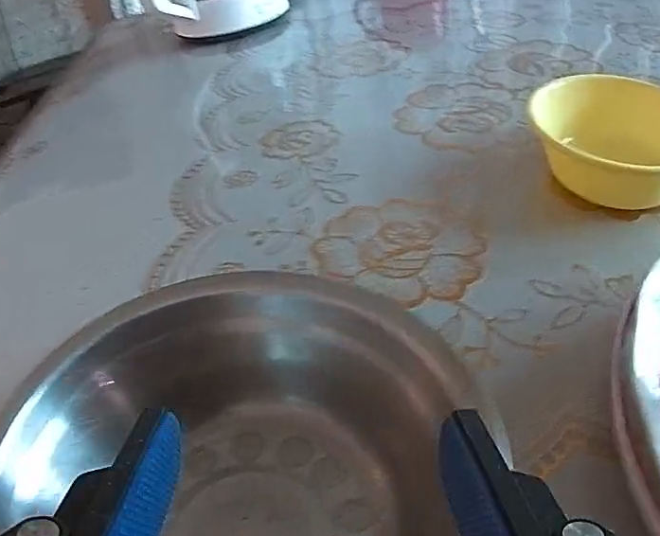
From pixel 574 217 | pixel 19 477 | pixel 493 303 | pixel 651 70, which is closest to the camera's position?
pixel 19 477

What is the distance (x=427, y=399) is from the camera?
0.186m

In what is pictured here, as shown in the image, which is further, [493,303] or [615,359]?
[493,303]

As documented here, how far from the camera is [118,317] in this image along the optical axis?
21.6 cm

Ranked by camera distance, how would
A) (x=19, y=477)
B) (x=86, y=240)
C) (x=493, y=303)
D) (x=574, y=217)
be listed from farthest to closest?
(x=86, y=240), (x=574, y=217), (x=493, y=303), (x=19, y=477)

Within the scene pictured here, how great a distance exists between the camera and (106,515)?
0.256 feet

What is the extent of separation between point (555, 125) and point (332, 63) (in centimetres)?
23.7

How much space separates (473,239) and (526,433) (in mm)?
120

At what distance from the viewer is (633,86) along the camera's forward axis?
33.3 centimetres

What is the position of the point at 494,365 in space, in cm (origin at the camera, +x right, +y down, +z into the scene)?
(7.1, 4.2, 24.2)

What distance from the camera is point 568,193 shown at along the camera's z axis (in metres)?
0.321

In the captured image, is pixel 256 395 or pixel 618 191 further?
pixel 618 191

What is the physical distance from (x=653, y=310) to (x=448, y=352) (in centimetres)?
8.7

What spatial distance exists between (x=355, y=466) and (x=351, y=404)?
0.97 inches

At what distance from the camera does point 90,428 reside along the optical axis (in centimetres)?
20.4

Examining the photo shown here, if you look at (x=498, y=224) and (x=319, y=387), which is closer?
(x=319, y=387)

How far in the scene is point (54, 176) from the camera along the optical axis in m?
0.431

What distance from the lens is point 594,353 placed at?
0.779 ft

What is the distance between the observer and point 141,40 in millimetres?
661

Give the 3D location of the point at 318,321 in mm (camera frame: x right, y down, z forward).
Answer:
(-4, 20, 215)

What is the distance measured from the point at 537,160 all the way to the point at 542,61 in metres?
0.165

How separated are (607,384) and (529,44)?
37.4 cm

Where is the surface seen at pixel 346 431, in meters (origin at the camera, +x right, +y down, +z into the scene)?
(0.007, 0.065, 0.224)
